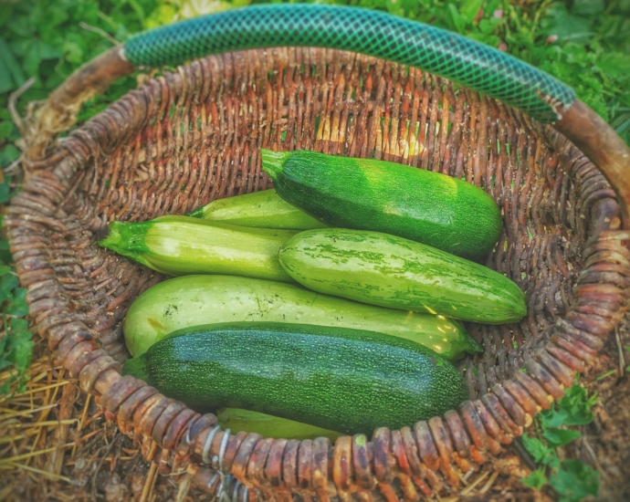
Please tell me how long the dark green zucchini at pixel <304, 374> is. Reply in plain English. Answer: That's around 11.0 inches.
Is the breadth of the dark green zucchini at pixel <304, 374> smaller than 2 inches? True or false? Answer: False.
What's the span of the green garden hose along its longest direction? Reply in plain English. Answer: Roughly 12.9 inches.
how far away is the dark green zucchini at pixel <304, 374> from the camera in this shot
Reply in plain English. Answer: Somewhere near 22.8 inches.
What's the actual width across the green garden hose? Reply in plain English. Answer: I'd say 1.2 inches.
